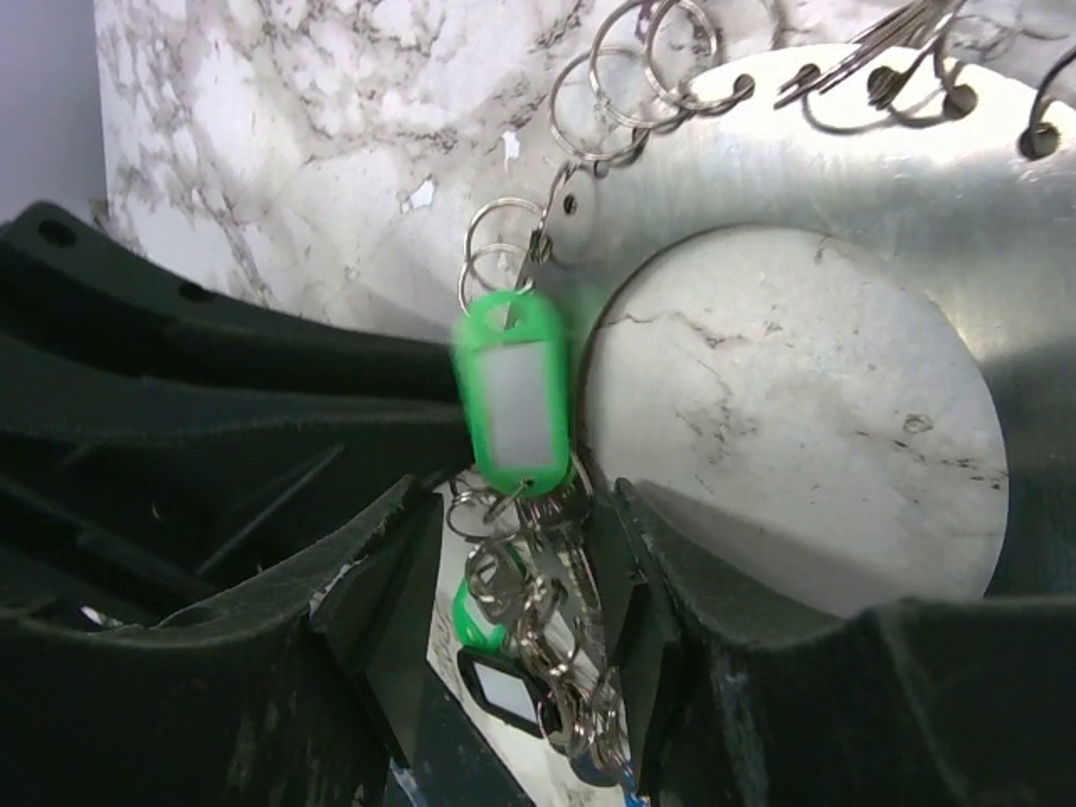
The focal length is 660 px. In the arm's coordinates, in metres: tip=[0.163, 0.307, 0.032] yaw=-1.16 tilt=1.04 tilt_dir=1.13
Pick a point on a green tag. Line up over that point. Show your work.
Green tag: pixel (510, 365)
Where the gripper would land: (547, 486)
Gap right in the image ≈ 0.001 m
Gap up in the image ≈ 0.029 m
Image right, in the arm's axes = (cos(yaw), sin(yaw)) = (cos(-1.16), sin(-1.16)) = (0.399, -0.917)
Image up, in the arm's axes = (-sin(yaw), cos(yaw)) = (0.917, 0.399)
Move = gap right * image right + gap up * image up = 0.001 * (0.399, -0.917) + 0.029 * (0.917, 0.399) = (0.027, 0.011) m
Goal = tip + move = (0.163, 0.307) + (0.027, 0.011) = (0.190, 0.318) m
Length of the move = sqrt(0.027^2 + 0.011^2) = 0.029 m
Lined up already (within 0.02 m)? 0.029 >= 0.02, so no
